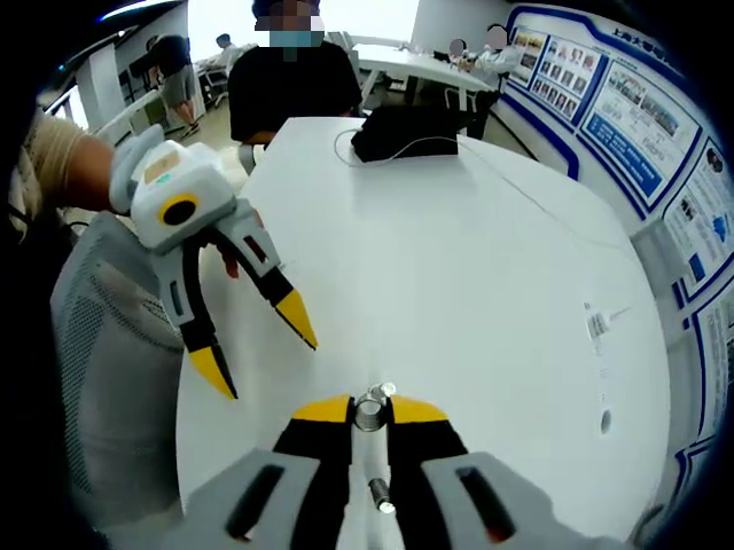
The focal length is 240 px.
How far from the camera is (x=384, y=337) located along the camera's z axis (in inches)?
9.60

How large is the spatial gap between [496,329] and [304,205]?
0.303 m

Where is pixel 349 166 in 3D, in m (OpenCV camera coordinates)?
(-0.038, -0.200, 0.381)

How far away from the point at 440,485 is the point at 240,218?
0.645 feet

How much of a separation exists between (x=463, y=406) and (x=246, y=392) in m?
0.220

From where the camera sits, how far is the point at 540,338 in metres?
0.260

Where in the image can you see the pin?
(379, 496)

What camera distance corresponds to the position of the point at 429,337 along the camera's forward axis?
0.816 ft

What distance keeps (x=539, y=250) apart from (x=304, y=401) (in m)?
0.414

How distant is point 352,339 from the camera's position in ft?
0.782

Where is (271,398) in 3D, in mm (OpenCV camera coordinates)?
(-96, 110, 199)

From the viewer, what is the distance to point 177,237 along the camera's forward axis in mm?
130

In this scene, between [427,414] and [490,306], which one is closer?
[427,414]

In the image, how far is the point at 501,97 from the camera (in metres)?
2.476

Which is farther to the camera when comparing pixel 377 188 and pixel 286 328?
pixel 377 188

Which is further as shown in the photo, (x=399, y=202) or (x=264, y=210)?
(x=399, y=202)

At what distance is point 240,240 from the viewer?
0.161 metres

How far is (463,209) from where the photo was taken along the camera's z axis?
1.180 ft

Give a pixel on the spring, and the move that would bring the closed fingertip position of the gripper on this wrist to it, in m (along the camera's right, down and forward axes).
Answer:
(367, 408), offset (-0.006, 0.003, -0.012)
